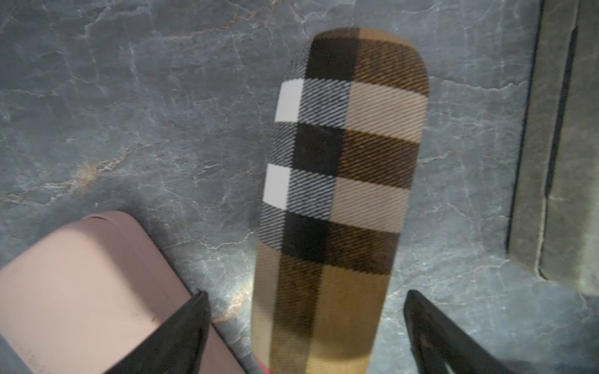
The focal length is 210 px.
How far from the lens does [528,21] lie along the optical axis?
114mm

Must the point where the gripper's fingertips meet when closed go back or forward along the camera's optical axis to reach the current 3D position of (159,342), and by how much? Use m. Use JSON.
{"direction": "back", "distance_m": 0.028}

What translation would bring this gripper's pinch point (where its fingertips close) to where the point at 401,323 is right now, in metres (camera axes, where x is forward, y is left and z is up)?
(0.040, -0.064, -0.033)

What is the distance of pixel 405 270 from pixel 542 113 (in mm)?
107

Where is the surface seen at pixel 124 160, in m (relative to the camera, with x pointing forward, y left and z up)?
(0.121, 0.102, 0.013)

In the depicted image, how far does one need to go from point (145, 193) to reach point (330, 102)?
0.119 m

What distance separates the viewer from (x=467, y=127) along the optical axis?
120mm

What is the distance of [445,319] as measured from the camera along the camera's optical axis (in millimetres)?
77

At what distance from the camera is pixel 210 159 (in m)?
0.122

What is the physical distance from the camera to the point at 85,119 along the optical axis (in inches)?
4.67

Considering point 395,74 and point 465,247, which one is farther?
point 465,247

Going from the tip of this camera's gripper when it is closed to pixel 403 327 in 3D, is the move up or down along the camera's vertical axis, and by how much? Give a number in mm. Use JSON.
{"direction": "down", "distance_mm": 36}

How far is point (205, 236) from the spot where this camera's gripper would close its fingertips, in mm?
70

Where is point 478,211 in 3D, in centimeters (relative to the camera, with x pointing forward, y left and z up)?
(12.7, -10.6, -1.6)

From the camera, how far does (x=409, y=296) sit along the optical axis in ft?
0.306

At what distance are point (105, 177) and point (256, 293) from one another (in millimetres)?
112

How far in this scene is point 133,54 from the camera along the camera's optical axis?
114mm

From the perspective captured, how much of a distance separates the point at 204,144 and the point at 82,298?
3.57 inches

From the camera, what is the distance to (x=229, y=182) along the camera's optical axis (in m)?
0.123

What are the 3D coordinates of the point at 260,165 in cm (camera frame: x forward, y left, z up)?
(12.2, 2.4, 1.0)

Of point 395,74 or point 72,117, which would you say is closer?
point 395,74

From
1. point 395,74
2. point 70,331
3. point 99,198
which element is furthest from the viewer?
point 99,198

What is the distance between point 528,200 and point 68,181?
0.860ft

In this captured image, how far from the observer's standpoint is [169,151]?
0.397ft

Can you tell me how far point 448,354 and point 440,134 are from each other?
100mm

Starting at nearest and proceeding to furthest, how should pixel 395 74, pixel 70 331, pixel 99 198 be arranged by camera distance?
1. pixel 395 74
2. pixel 70 331
3. pixel 99 198

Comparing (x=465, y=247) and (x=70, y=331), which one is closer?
(x=70, y=331)
